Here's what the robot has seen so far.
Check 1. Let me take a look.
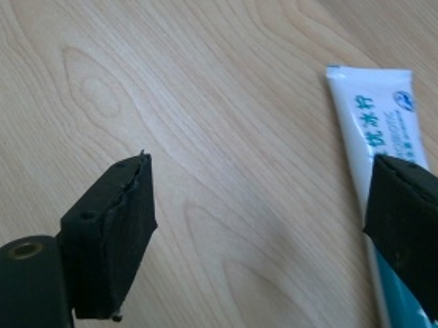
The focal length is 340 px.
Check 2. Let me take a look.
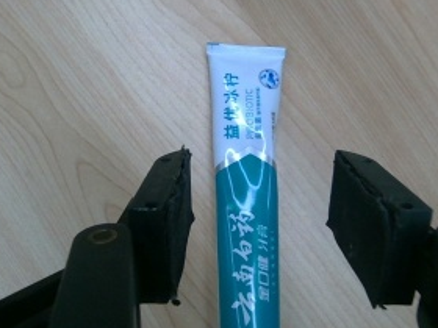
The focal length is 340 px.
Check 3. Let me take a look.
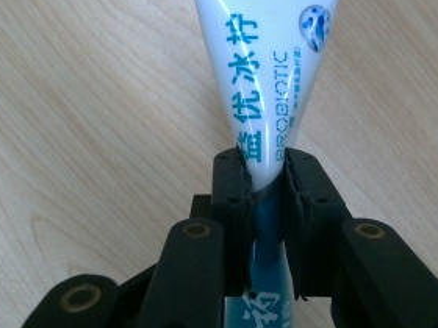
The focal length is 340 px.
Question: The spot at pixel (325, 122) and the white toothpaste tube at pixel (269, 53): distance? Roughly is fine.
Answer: Approx. 85 millimetres.

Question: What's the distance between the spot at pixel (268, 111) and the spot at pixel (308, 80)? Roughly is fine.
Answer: Approx. 13 millimetres.

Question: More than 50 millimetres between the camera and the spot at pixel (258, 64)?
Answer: Yep.

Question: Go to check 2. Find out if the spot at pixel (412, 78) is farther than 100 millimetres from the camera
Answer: Yep.

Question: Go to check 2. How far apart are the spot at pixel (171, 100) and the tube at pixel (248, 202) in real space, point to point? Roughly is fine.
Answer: Approx. 74 millimetres.

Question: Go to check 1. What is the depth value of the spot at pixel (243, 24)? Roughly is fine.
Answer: Approx. 183 millimetres.

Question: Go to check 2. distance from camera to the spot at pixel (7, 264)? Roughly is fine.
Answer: Approx. 183 millimetres.

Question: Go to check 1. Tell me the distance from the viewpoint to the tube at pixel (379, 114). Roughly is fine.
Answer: Approx. 155 millimetres.

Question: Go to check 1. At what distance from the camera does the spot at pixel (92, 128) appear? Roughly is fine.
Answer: Approx. 156 millimetres.

